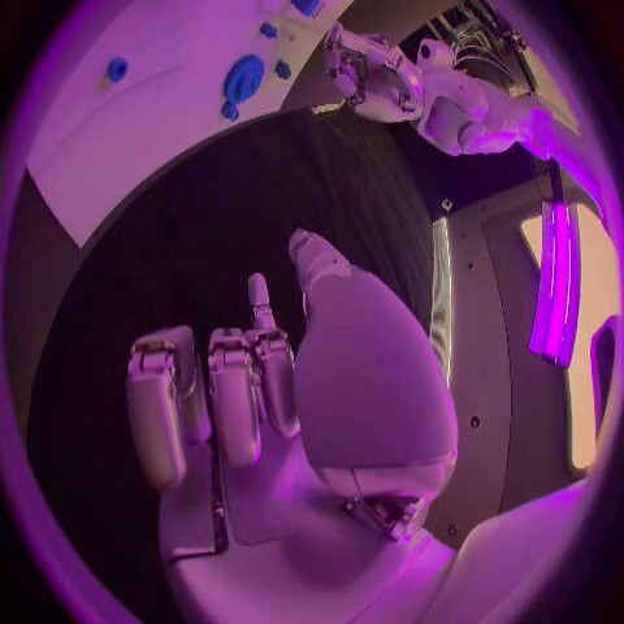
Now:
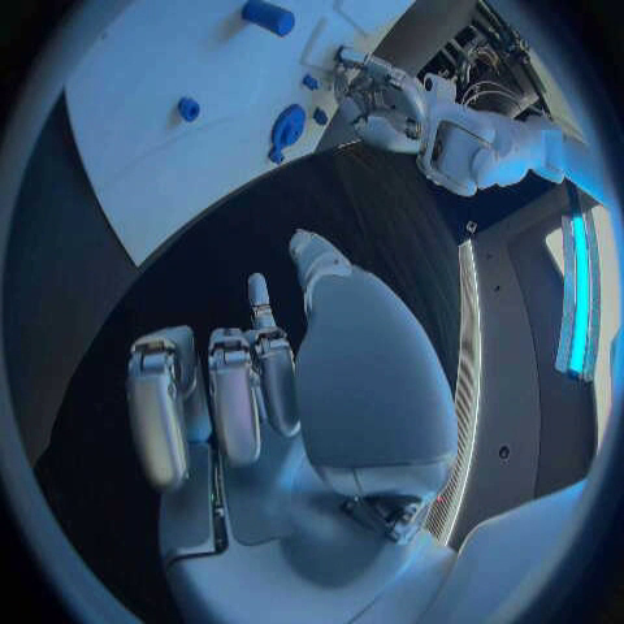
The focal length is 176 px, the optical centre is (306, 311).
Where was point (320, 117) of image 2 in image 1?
[283, 71]
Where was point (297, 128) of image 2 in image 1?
[253, 80]
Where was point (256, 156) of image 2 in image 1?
[208, 113]
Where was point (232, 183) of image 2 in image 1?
[181, 145]
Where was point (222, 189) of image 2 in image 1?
[170, 151]
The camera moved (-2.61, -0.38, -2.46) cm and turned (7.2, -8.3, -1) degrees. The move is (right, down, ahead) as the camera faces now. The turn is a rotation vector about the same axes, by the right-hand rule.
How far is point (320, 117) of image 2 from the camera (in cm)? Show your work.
Match in image 1: (283, 71)
Lens distortion: too large to triangulate
Depth ~ 23.0 cm
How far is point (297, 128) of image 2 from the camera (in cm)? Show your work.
Match in image 1: (253, 80)
Lens distortion: too large to triangulate
Depth ~ 20.8 cm
